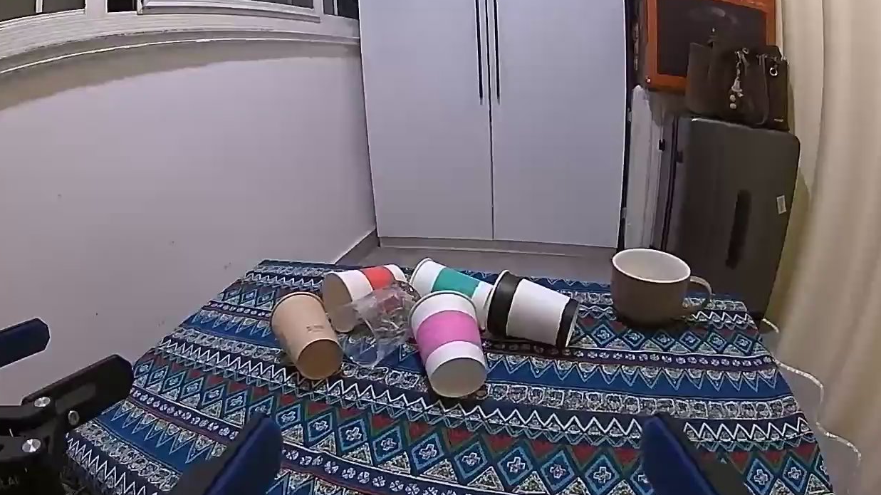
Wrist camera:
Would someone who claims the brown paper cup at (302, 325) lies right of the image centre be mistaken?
yes
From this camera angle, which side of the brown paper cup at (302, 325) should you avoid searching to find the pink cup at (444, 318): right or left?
left
